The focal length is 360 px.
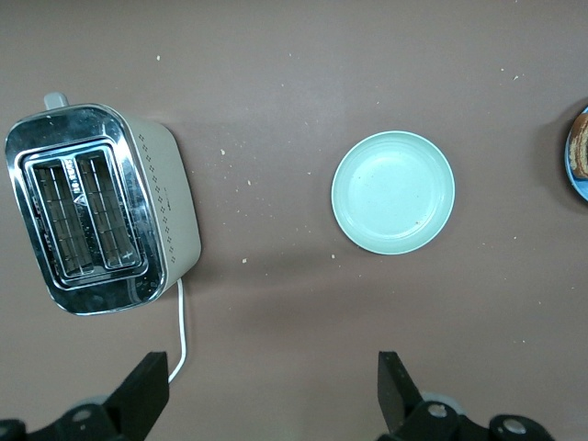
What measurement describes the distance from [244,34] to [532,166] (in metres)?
0.514

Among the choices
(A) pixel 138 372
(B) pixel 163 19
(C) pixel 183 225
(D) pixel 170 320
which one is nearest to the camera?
(A) pixel 138 372

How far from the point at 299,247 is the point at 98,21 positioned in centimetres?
48.0

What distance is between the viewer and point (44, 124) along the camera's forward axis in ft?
1.311

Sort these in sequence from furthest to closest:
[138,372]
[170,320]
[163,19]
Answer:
[170,320] → [163,19] → [138,372]

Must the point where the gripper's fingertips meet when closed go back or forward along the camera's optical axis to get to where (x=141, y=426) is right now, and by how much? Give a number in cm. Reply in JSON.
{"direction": "back", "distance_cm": 3.8}

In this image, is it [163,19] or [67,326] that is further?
[67,326]

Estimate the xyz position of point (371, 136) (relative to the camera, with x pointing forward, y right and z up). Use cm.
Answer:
(55.9, 11.7, 13.8)

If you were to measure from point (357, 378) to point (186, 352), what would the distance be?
31.3cm

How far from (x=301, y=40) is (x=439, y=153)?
281 millimetres

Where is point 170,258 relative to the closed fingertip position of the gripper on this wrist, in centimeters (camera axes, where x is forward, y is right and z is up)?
(28.8, -15.1, 1.9)

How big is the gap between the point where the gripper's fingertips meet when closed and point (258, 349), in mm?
501

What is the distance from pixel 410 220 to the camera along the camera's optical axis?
0.591 meters

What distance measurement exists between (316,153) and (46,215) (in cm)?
38.2

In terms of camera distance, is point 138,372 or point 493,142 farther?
point 493,142

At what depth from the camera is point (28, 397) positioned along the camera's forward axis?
0.652m

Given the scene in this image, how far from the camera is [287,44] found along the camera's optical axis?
55.7 centimetres

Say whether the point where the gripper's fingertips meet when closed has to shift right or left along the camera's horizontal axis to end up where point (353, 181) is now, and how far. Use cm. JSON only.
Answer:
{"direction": "right", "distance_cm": 10.2}

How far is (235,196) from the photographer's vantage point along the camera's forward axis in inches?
23.37

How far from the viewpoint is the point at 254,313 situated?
625mm

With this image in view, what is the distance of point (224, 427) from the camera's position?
0.660 m

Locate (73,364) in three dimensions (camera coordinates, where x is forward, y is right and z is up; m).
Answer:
(0.641, -0.407, -0.254)

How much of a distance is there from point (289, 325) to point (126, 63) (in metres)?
0.510

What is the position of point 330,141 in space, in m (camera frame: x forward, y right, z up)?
(0.580, 0.054, 0.136)

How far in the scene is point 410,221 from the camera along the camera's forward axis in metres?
0.591

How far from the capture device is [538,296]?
61.8 centimetres

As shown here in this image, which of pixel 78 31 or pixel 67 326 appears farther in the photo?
pixel 67 326
